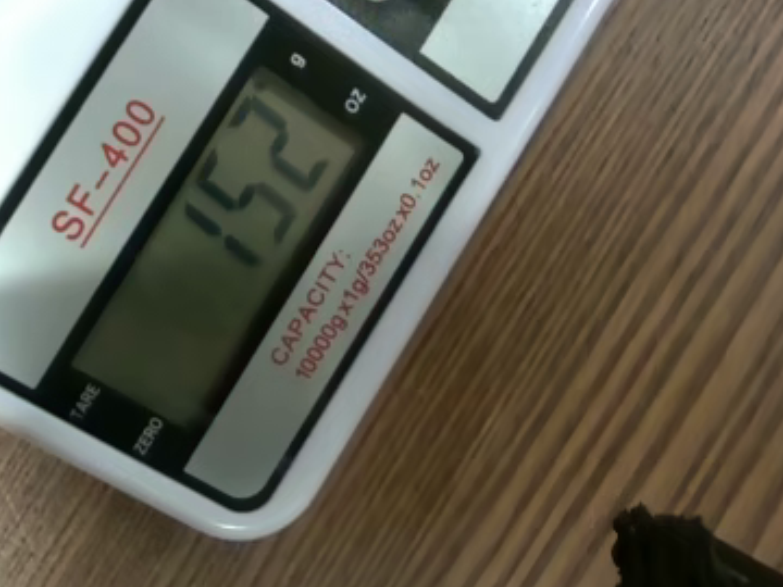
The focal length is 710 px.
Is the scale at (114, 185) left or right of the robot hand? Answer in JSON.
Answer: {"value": "left"}
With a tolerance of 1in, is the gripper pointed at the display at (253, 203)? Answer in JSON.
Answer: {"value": false}
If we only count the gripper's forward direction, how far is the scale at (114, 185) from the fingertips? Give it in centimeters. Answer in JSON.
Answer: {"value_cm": 2.6}
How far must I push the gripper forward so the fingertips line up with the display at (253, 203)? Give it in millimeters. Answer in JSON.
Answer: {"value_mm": 29}
